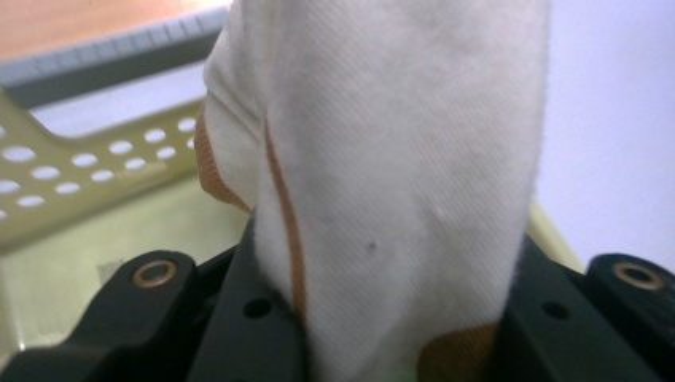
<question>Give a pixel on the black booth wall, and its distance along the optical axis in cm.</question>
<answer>No black booth wall in this image</answer>
